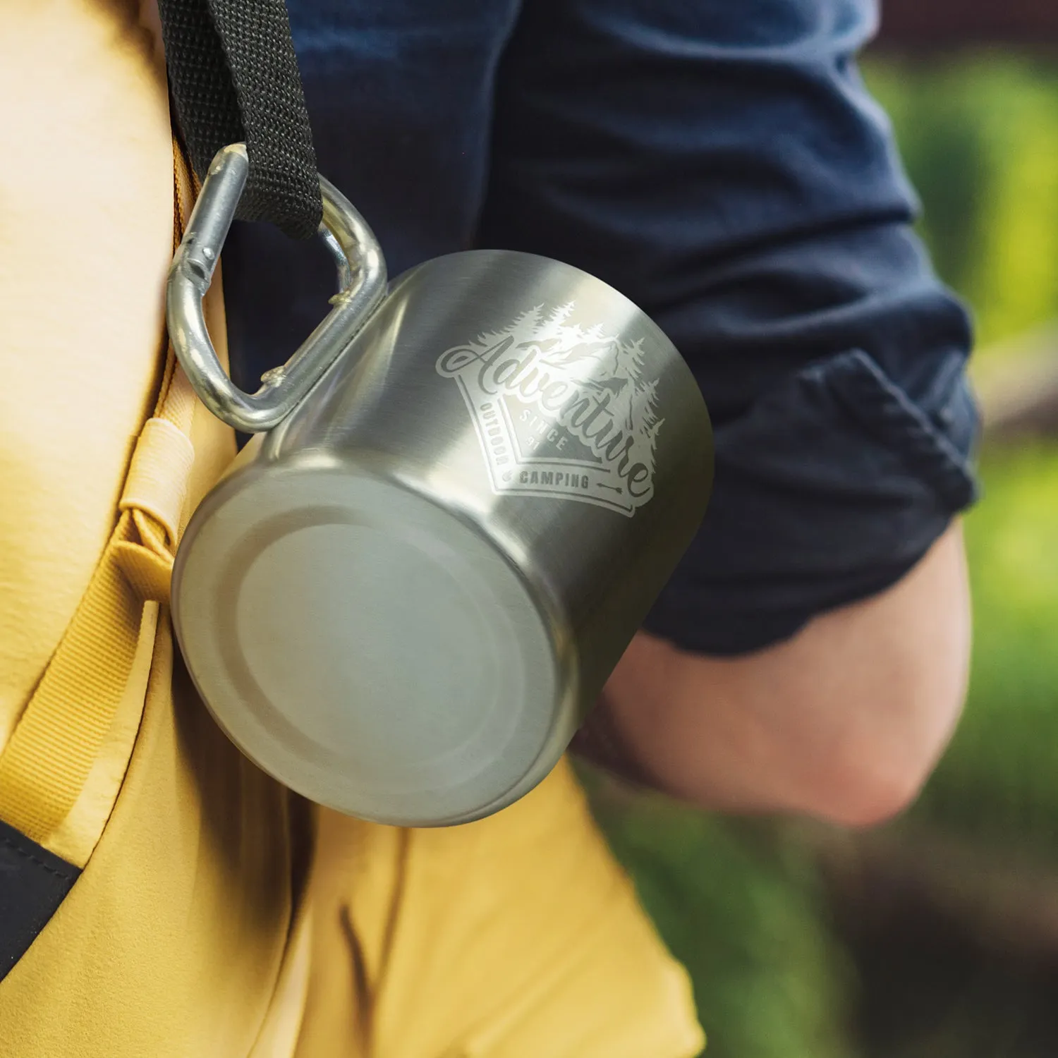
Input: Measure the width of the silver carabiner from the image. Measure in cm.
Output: 3.7 cm
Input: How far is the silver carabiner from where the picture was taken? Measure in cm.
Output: 31.4 cm
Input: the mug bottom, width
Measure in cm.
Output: 8.0 cm
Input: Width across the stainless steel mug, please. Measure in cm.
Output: 8.2 cm
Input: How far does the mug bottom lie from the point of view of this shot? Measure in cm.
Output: 31.1 cm
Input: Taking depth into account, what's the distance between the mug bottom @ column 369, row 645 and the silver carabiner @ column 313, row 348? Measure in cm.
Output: 5.7 cm
